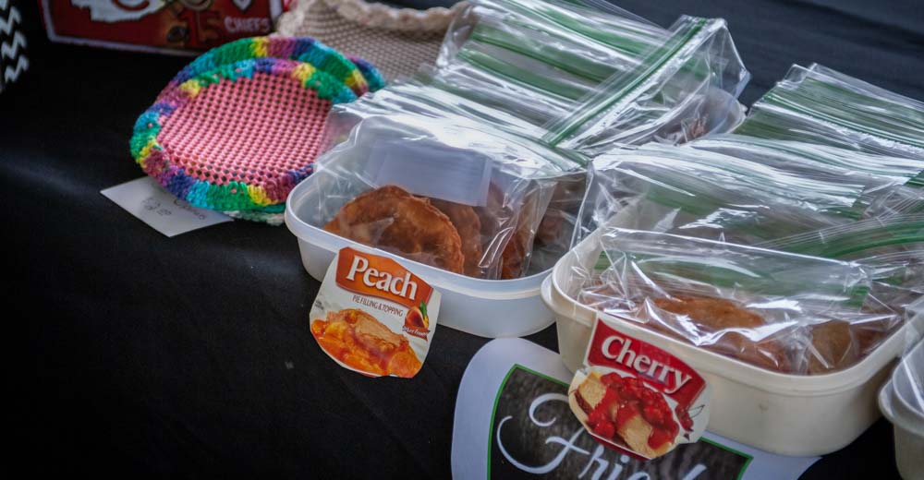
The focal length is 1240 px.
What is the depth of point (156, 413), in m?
0.810
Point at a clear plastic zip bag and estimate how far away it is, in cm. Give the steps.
Position in the image: (741, 298)
Opposite edges: (575, 270), (893, 329)
Apparent size = √((893 − 575)² + (329 − 270)²) = 323 px
Actual size ≈ 17.6 cm
Depth = focal length × actual size / apparent size = 1240 × 17.6 / 323 = 67.6 cm
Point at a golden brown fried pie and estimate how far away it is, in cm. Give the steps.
Position in the image: (400, 226)
Opposite edges: (341, 208), (461, 248)
Apparent size = √((461 − 341)² + (248 − 208)²) = 126 px
Actual size ≈ 7.7 cm
Depth = focal length × actual size / apparent size = 1240 × 7.7 / 126 = 75.8 cm
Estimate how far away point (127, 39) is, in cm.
107.0
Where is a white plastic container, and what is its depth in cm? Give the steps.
Position in the image: (454, 288)
Opposite edges: (285, 222), (548, 325)
Apparent size = √((548 − 285)² + (325 − 222)²) = 282 px
Actual size ≈ 16.7 cm
Depth = focal length × actual size / apparent size = 1240 × 16.7 / 282 = 73.4 cm
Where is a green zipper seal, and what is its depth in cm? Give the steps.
Position in the image: (626, 89)
Opposite edges: (551, 144), (708, 22)
Apparent size = √((708 − 551)² + (144 − 22)²) = 199 px
Actual size ≈ 14.3 cm
Depth = focal length × actual size / apparent size = 1240 × 14.3 / 199 = 89.1 cm
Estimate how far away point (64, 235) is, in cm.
85.9
